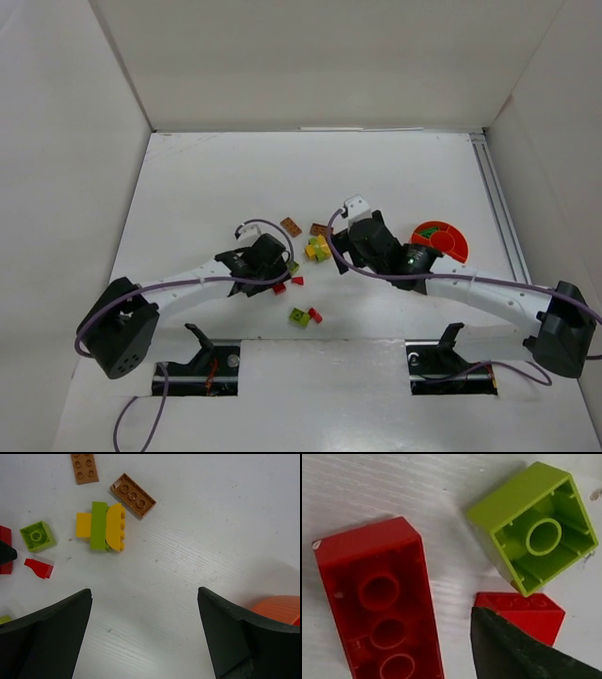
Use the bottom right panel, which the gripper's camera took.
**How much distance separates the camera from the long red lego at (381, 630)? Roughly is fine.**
14 centimeters

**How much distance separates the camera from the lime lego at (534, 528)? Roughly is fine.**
15 centimeters

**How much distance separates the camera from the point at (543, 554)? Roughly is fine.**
16 centimeters

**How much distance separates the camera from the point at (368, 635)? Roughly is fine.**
14 centimeters

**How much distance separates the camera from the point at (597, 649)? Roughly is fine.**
22 centimeters

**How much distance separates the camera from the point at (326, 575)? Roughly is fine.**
12 centimeters

